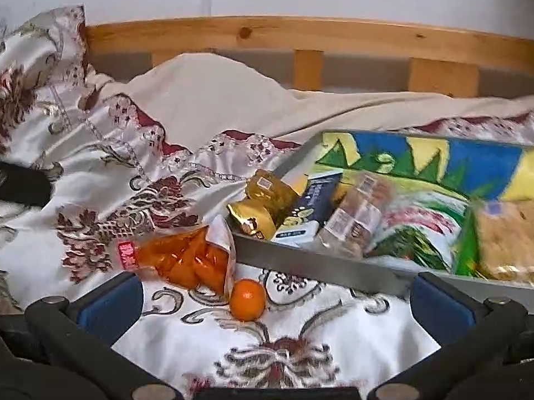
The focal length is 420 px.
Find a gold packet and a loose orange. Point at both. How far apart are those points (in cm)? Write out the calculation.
Gold packet: at (269, 203), depth: about 43.1 cm
Loose orange: at (247, 298), depth: about 31.8 cm
Difference in the image plane: about 7.0 cm
Depth difference = 43.1 - 31.8 = 11.3 cm
Distance = sqrt(difference in the image plane^2 + depth difference^2) = sqrt(7.0^2 + 11.3^2) = 13.3 cm
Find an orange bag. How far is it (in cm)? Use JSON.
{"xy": [189, 256], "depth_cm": 35.1}
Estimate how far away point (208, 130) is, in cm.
60.3
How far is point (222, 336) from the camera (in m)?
0.285
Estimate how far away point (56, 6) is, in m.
0.775
